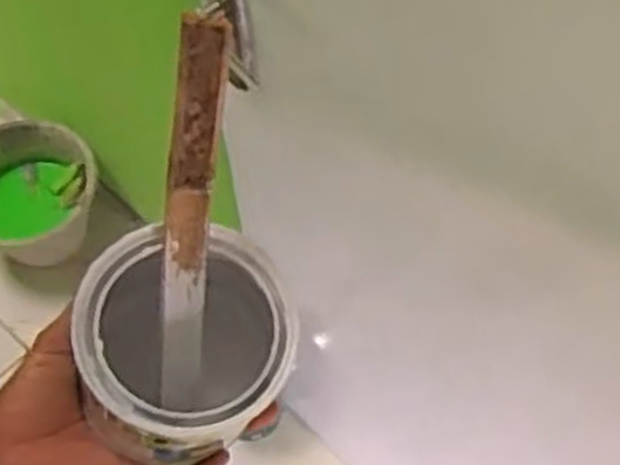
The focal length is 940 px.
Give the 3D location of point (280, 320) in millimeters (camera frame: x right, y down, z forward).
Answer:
(-14, 44, 466)

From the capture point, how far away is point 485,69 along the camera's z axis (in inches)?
23.37

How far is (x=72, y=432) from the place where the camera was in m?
0.532

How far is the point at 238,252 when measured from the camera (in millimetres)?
474

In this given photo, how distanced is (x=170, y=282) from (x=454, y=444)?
89.6 cm

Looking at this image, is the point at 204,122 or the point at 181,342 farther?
the point at 181,342

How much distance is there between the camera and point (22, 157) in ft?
5.780

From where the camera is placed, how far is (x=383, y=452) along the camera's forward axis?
4.692 ft

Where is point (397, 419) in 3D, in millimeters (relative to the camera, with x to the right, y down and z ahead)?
(130, 276, 1367)

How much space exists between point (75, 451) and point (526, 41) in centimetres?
34.4

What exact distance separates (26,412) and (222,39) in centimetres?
25.0

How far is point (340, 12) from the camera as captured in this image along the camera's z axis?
0.768m

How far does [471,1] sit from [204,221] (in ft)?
0.805

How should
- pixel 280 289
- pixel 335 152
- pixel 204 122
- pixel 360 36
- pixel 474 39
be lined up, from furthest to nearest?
1. pixel 335 152
2. pixel 360 36
3. pixel 474 39
4. pixel 280 289
5. pixel 204 122

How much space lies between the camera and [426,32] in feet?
2.189

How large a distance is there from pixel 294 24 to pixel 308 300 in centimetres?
68.6

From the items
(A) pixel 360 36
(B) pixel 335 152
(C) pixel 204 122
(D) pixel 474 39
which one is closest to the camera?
(C) pixel 204 122

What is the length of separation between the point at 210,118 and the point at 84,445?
0.702ft

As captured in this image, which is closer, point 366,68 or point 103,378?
point 103,378

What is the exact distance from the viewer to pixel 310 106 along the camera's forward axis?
812mm

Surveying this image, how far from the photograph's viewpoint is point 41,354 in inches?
21.06

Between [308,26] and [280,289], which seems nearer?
[280,289]

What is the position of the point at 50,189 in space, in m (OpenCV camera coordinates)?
(-0.478, -0.080, 1.765)
